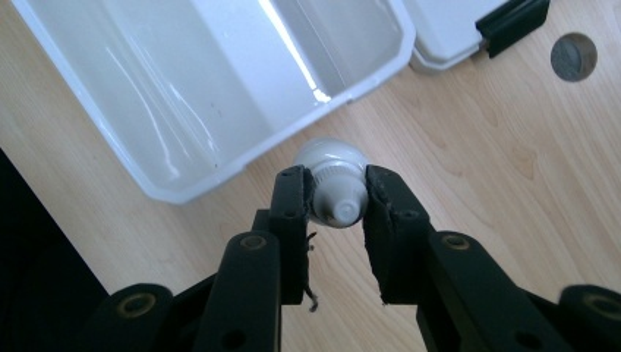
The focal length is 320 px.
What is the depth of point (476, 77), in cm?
31.2
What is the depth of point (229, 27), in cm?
29.2
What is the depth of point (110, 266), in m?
0.297
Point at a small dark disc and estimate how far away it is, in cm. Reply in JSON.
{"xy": [573, 56], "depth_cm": 31.9}
